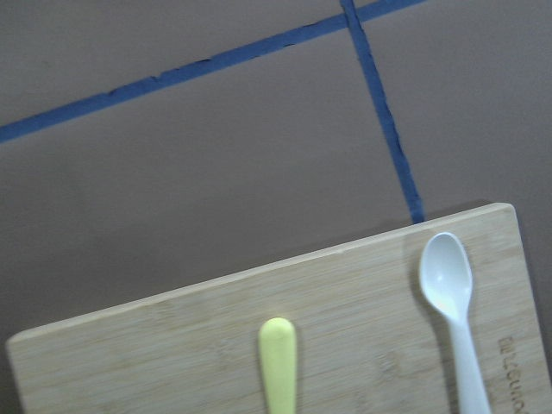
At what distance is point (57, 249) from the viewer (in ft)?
0.839

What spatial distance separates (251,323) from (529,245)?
192mm

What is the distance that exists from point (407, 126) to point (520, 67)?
0.287 feet

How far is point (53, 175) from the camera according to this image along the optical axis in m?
0.254

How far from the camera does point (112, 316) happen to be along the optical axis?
244 mm

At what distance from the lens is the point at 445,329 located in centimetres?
25.2

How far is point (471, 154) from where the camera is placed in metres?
0.267

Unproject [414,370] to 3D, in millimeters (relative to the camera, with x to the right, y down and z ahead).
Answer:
(87, 102, 251)

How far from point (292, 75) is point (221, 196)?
0.299ft

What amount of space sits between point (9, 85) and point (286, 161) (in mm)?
181

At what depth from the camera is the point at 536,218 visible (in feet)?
0.883

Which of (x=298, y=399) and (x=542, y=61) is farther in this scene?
(x=542, y=61)

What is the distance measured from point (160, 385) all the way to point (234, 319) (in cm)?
6.1

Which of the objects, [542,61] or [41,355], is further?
[542,61]

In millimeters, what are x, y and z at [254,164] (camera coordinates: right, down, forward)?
(-14, -29, 260)

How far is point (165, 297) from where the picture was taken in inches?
9.72

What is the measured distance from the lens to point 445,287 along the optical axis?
0.246m

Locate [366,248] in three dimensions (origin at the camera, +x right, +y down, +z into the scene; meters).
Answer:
(0.056, 0.025, 0.249)

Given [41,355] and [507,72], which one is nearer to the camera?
[41,355]

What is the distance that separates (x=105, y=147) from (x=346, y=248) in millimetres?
165

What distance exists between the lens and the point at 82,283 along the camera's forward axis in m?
0.257
